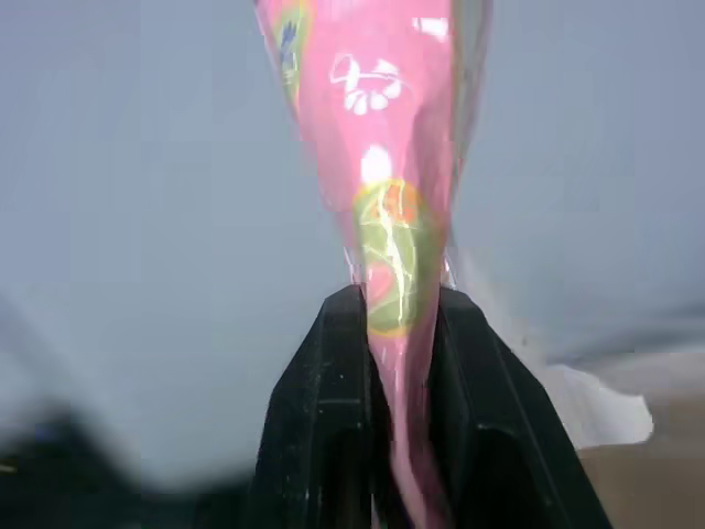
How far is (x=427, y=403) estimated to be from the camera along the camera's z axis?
68mm

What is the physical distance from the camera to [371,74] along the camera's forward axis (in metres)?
0.068

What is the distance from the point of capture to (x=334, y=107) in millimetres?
70

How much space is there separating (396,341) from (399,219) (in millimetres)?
18

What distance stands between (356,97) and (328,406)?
0.152 feet

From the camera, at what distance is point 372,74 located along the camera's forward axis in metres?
0.068

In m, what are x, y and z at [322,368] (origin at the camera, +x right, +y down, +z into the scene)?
(-0.004, 0.015, 0.062)

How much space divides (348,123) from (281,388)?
4.1cm

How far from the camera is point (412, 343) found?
65 millimetres

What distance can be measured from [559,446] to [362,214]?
0.043 metres

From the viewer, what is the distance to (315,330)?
0.228 ft

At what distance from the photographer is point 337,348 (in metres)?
0.065

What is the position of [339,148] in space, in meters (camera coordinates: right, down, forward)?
(-0.002, -0.019, 0.069)

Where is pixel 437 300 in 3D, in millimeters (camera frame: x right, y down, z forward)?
(13, 5, 68)

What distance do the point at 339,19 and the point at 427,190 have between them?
1.30 inches

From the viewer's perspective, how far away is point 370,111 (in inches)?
2.62

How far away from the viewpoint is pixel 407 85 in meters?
0.066
